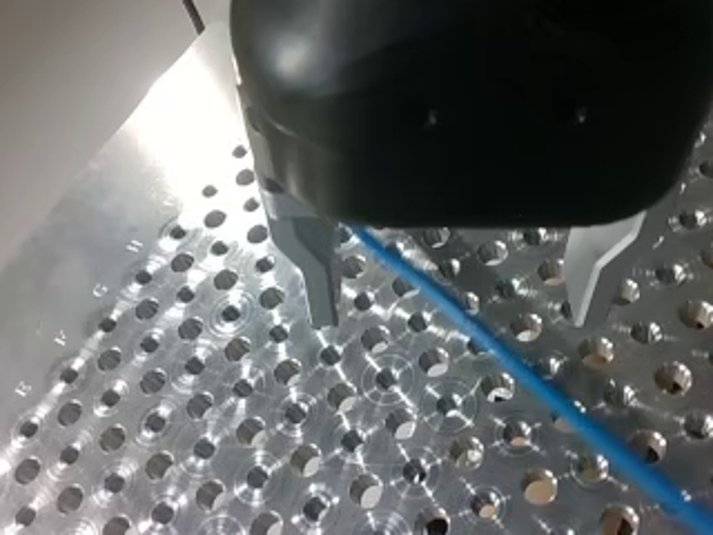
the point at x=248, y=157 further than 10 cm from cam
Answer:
yes
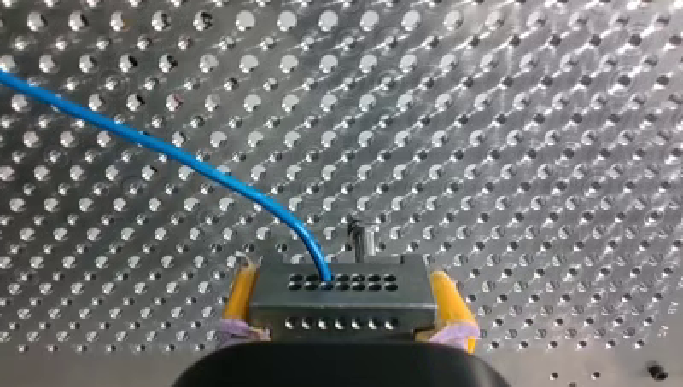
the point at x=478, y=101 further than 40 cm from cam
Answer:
no
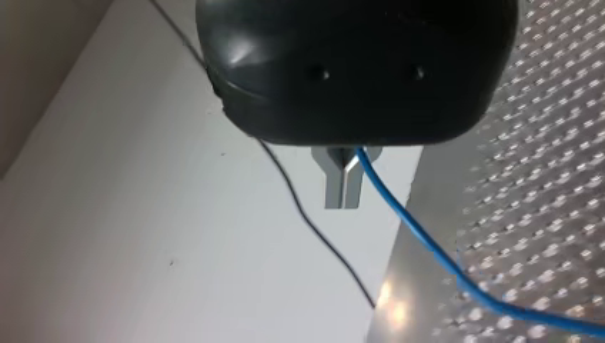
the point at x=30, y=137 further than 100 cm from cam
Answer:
yes
